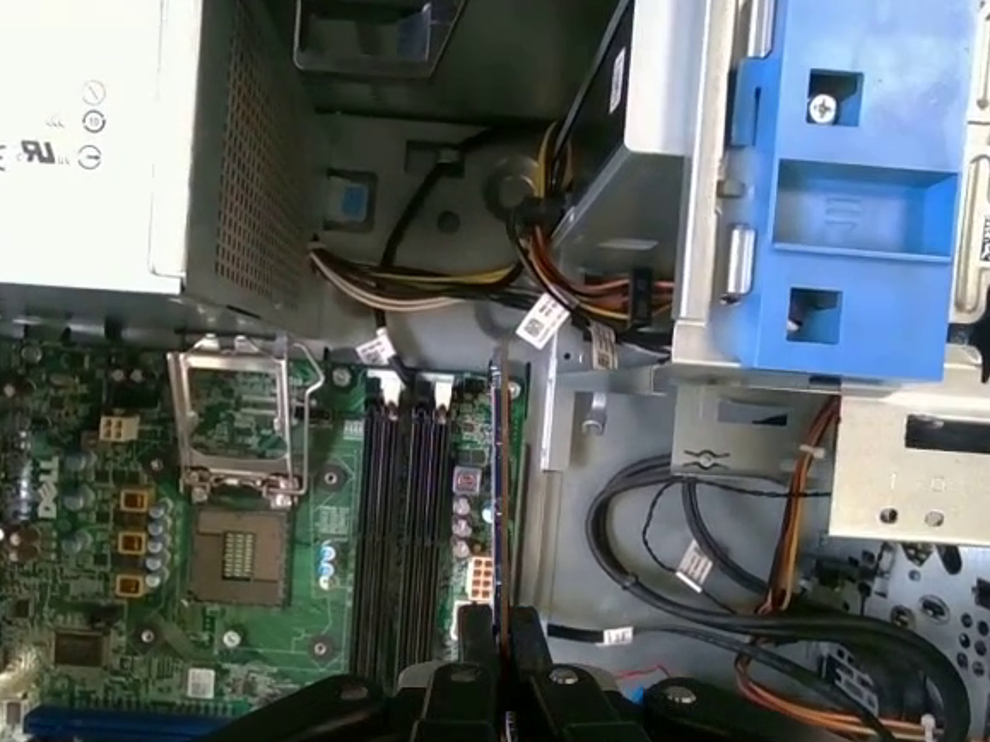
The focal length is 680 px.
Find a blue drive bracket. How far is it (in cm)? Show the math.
Pixel: (854, 190)
Endpoints: (728, 173), (958, 193)
Span in pixels = sqrt((958 - 728)^2 + (193 - 173)^2) = 231 px
Physical span ≈ 4.5 cm
Distance from the camera = focal length * physical span / span in pixels = 680 * 4.5 / 231 = 13.2 cm
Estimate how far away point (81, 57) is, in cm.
14.2
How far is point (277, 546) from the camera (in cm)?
28.9
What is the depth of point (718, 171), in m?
0.140
